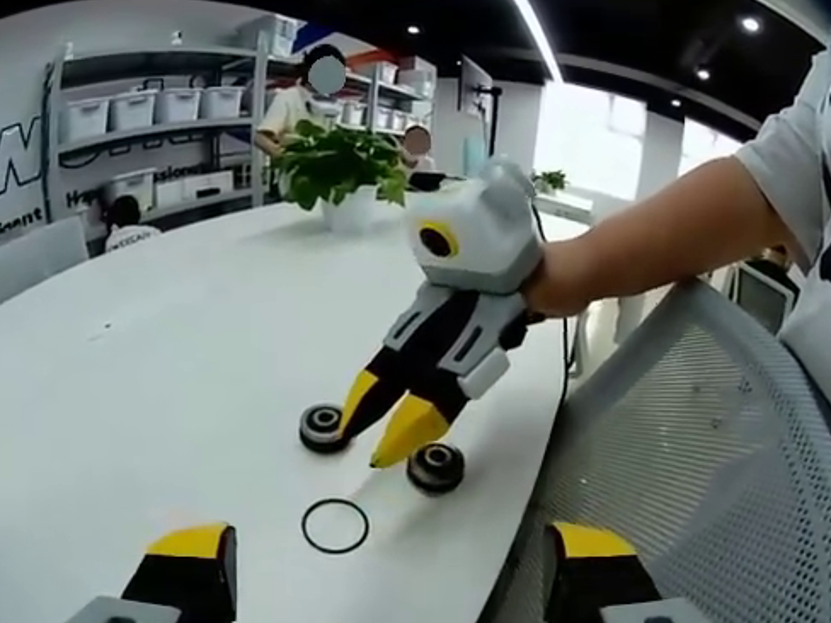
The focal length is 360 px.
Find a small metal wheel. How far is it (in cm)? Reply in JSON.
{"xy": [436, 468], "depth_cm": 24.9}
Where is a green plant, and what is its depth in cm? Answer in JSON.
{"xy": [327, 164], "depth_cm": 76.0}
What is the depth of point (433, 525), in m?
0.230
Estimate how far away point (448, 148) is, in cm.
447.1
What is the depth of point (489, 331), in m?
0.208
